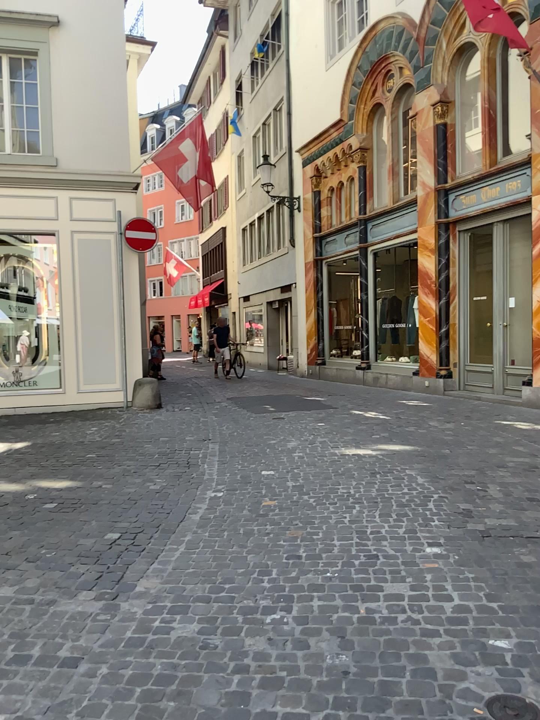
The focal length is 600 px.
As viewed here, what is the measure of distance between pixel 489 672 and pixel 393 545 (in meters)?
1.26

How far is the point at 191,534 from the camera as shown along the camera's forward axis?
3.89 metres

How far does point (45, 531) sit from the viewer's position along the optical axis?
3953 millimetres

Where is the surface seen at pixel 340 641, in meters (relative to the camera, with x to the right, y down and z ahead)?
(0.29, 1.17, 2.48)

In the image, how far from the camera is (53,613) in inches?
111

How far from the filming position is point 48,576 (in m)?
3.26

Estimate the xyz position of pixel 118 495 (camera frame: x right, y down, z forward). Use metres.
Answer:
(-1.21, 1.08, 4.72)

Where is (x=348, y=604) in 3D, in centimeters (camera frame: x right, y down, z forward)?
(36, 115, 279)

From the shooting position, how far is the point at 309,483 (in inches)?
192

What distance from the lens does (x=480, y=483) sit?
184 inches

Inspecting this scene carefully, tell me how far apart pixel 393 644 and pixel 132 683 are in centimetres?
105

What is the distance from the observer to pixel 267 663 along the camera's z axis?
234 cm

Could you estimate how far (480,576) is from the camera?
3.05 metres

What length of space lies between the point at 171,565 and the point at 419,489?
6.84ft

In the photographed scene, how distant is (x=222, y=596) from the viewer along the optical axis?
2947 millimetres
